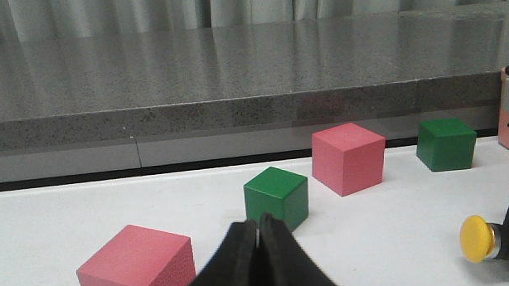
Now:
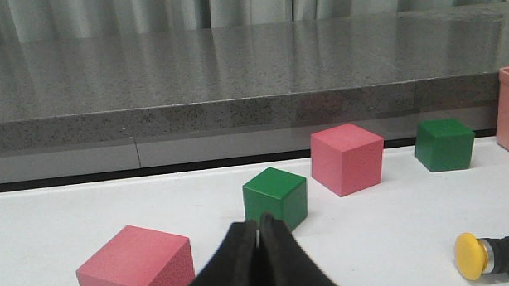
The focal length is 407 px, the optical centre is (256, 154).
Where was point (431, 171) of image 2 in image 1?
[433, 170]
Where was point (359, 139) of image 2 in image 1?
[360, 139]
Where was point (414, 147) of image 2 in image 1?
[415, 147]
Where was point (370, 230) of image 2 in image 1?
[371, 229]
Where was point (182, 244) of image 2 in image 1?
[183, 243]
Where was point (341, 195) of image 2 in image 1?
[342, 194]
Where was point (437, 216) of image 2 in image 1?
[439, 216]
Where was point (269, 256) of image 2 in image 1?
on the gripper
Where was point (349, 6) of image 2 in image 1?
[350, 5]
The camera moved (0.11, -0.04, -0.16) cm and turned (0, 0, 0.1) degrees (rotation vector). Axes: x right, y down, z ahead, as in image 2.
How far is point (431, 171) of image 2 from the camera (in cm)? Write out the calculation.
Match in image 1: (433, 170)
Lens distortion: small
Corrected for the turn = (433, 170) rotated by (0, 0, -0.1) degrees = (433, 170)
Shift in x = 433 - 431 = 2 px, too small to triangulate
Estimated depth ≈ 50.4 cm
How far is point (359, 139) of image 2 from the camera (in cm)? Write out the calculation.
Match in image 1: (360, 139)
Lens distortion: small
Corrected for the turn = (360, 139) rotated by (0, 0, -0.1) degrees = (360, 139)
Shift in x = 360 - 359 = 1 px, too small to triangulate
Estimated depth ≈ 46.6 cm
